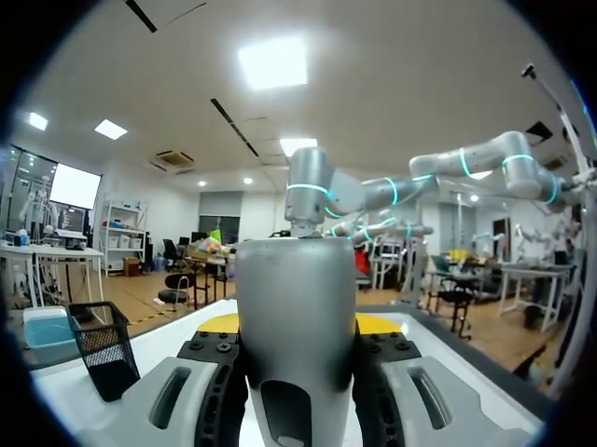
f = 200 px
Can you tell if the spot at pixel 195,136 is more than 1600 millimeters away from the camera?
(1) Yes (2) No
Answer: 1
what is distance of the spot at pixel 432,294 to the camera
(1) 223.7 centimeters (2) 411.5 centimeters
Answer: 1
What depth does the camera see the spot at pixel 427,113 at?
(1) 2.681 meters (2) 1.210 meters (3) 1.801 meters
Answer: 3
